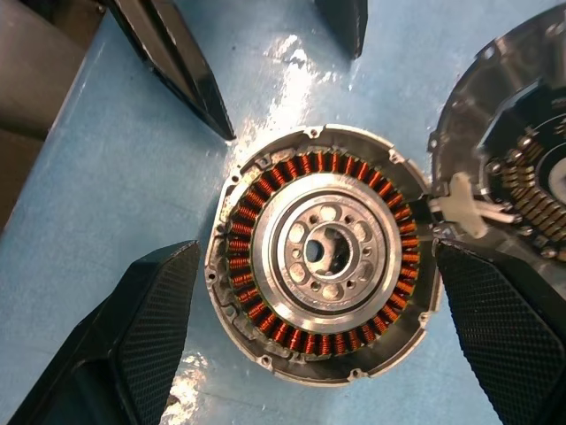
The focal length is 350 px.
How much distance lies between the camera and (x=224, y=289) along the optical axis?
135mm

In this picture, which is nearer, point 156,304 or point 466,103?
point 156,304

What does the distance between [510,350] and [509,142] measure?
7.4 cm

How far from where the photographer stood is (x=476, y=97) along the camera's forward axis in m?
0.114

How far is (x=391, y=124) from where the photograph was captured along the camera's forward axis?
0.179 metres

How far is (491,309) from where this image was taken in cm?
7.4

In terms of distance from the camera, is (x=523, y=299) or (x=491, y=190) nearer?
(x=523, y=299)

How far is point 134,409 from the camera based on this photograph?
6.4 cm

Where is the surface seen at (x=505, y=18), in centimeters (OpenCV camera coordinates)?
(13.0, -11.2, 19.8)

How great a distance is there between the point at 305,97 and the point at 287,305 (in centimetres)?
9.8

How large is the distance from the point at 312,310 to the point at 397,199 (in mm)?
58

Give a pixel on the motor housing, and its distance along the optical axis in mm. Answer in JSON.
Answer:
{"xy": [322, 251], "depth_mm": 146}

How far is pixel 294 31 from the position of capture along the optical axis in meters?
0.171

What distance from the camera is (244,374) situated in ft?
0.511

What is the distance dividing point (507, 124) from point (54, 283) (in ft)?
0.586

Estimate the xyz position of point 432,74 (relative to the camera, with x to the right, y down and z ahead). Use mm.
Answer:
(83, -74, 186)

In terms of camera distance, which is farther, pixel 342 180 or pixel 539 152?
pixel 342 180

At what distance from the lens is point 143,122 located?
6.04 inches
